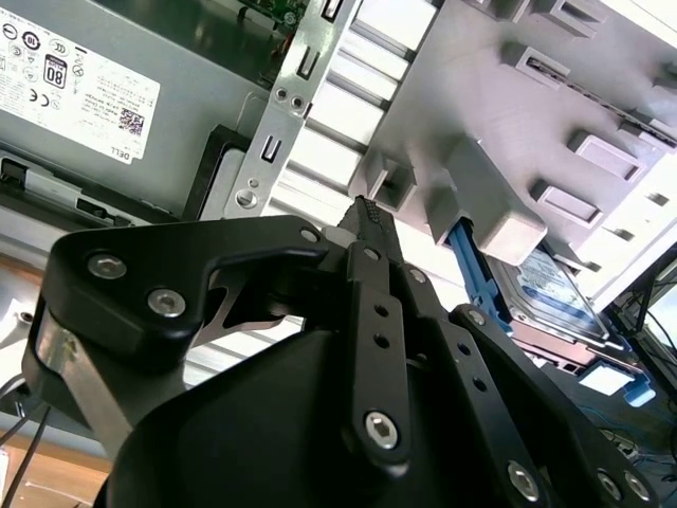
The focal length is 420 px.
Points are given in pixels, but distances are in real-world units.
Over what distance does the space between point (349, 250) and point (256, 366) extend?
5.3 cm

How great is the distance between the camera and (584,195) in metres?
0.35

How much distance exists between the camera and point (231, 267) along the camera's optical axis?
93 mm

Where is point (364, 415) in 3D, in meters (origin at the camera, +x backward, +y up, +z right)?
(-0.064, -0.025, 0.004)

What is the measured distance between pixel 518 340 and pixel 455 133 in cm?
17.0

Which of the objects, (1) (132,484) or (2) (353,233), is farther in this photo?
(2) (353,233)

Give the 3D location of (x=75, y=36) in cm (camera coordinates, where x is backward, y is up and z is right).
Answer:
(-16.7, 8.7, -10.5)

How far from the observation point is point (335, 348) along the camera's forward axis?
0.283ft

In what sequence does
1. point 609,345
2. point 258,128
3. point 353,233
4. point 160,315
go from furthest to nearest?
point 609,345
point 258,128
point 353,233
point 160,315

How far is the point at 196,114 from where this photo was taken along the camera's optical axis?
0.593 feet

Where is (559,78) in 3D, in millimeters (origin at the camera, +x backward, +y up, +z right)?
(-286, 119, 153)

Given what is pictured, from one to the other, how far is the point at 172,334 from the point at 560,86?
12.30 inches

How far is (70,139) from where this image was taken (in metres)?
0.19

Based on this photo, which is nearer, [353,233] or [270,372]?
[270,372]

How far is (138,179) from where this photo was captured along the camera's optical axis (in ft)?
0.65

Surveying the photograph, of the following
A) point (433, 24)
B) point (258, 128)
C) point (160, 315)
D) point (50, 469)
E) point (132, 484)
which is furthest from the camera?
point (50, 469)

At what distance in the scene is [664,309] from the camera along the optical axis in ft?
4.12

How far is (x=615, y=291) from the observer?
1.348ft

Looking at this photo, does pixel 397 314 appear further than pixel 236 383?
Yes

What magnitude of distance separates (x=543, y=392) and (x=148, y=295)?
86mm

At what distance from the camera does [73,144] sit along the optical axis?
190mm

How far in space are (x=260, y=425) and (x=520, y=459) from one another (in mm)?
43

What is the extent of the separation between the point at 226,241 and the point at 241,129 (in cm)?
10.1
